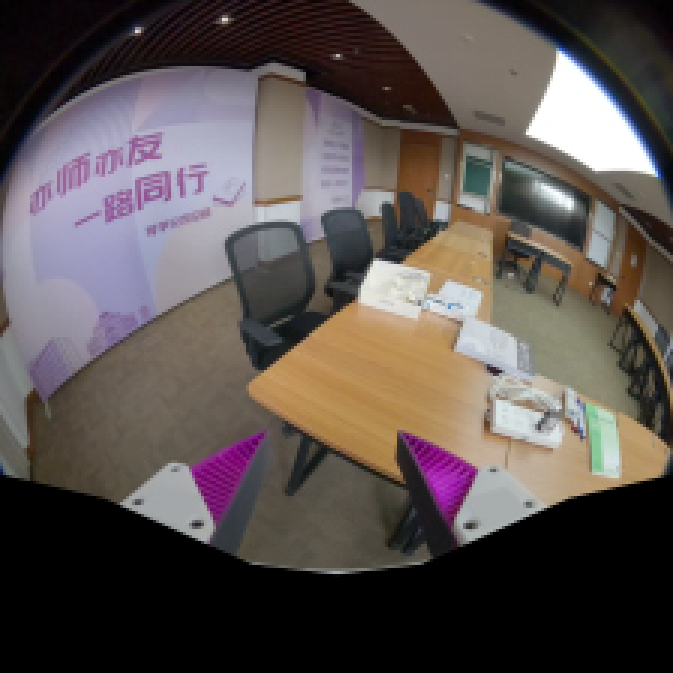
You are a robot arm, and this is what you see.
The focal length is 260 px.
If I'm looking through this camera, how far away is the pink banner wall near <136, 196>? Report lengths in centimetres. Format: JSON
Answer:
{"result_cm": 135.3}
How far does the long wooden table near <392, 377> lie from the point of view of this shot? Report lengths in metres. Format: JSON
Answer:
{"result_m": 0.634}
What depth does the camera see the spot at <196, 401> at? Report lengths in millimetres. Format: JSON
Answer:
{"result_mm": 1400}
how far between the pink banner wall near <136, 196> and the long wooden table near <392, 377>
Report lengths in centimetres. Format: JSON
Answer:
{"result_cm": 219.9}
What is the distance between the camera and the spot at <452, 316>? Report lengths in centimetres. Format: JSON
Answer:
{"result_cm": 86.6}
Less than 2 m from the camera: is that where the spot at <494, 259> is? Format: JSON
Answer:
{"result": false}
